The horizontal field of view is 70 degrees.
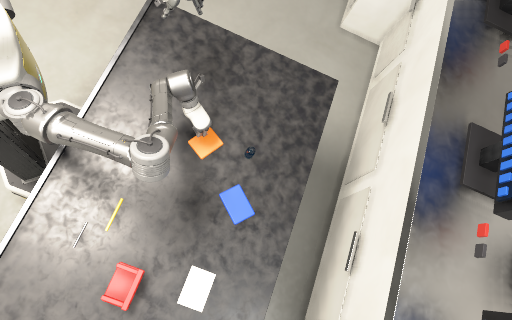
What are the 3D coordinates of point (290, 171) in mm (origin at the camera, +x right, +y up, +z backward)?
(138, -46, -1468)

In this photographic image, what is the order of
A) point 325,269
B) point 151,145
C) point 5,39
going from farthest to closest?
point 325,269
point 5,39
point 151,145

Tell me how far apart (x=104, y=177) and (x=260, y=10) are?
6.323 feet

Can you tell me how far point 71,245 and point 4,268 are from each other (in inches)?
7.83

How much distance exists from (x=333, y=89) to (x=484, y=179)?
2.396ft

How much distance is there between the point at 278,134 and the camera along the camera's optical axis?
150.4cm

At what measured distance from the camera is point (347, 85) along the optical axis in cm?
269.7

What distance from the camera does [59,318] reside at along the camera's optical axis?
1.146m

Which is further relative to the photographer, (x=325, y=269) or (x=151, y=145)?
(x=325, y=269)

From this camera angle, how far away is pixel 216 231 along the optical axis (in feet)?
4.374

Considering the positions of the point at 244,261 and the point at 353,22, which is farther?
the point at 353,22

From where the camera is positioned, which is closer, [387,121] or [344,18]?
[387,121]

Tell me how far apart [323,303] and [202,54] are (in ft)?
4.556

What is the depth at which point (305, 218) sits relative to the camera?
2.322 metres

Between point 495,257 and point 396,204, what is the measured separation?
41.8cm

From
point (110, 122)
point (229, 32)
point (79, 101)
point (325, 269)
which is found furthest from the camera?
point (79, 101)

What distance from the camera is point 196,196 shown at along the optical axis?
1354 millimetres

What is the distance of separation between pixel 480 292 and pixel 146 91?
150.0 cm

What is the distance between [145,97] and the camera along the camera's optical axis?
1.423 metres

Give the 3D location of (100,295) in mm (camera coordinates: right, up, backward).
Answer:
(-505, -440, -1190)

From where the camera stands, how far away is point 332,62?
272.8 cm

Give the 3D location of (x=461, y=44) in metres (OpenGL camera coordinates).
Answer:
(0.990, 0.556, -1.764)

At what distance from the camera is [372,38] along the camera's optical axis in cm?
283.3
